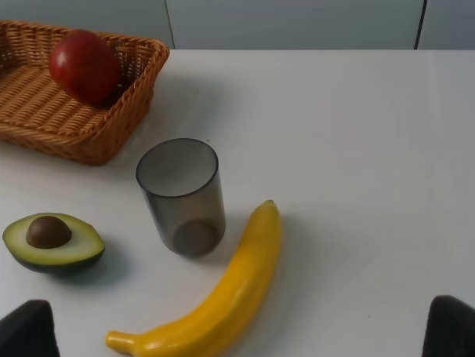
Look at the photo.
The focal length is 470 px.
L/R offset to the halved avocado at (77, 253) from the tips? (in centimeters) Left by 12.8 centimeters.
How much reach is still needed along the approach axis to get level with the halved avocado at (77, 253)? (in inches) About 10.0 inches.
